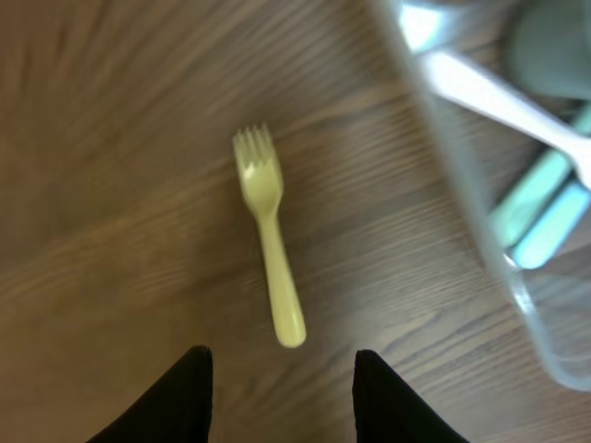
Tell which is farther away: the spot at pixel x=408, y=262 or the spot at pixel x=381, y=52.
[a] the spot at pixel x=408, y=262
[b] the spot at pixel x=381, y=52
[a]
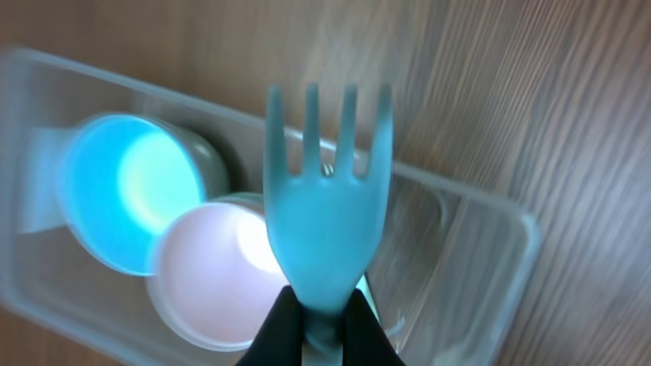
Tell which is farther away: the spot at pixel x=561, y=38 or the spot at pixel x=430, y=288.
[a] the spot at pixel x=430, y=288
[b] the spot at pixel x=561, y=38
[a]
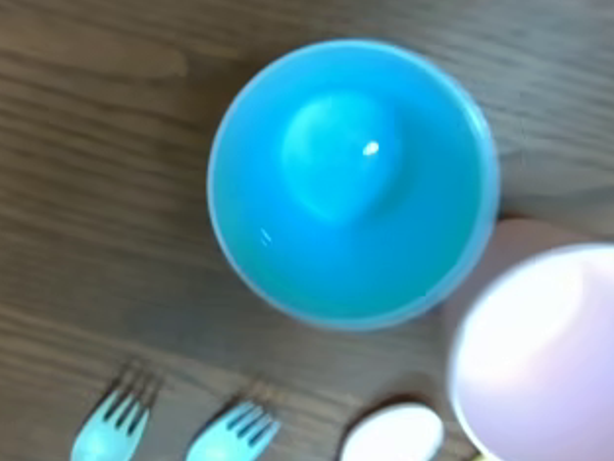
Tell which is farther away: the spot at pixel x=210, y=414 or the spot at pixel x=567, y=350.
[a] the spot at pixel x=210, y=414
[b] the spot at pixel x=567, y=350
[a]
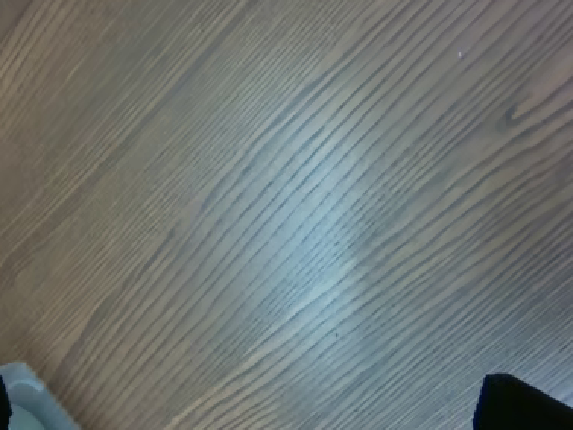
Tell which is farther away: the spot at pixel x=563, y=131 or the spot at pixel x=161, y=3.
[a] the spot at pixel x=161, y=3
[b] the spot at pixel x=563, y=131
[a]
